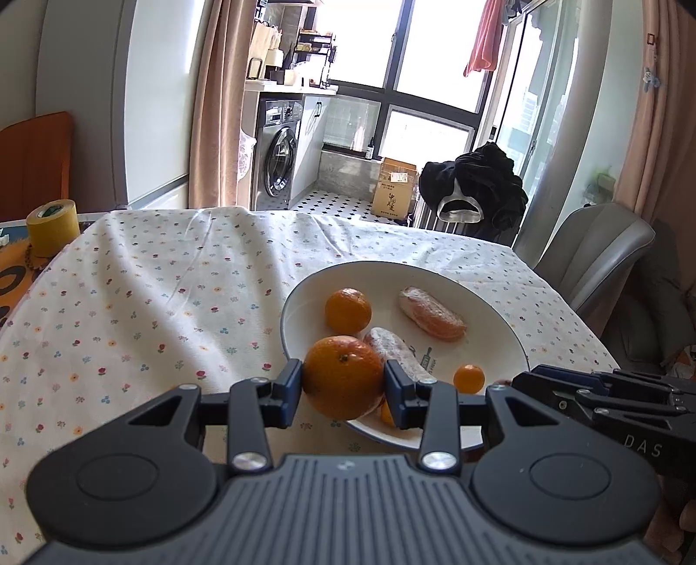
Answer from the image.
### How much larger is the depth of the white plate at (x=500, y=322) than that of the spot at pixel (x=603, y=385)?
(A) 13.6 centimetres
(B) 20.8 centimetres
A

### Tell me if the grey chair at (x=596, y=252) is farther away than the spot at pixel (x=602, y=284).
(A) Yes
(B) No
A

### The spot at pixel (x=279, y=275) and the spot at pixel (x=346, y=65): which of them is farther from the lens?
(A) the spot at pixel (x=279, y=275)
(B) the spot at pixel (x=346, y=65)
B

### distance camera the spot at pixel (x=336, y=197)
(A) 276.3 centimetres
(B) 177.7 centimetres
A

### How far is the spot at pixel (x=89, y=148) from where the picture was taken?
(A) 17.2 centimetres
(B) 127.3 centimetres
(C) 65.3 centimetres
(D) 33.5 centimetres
C

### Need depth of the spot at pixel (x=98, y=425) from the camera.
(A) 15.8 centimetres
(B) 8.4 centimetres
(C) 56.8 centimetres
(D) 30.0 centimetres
A

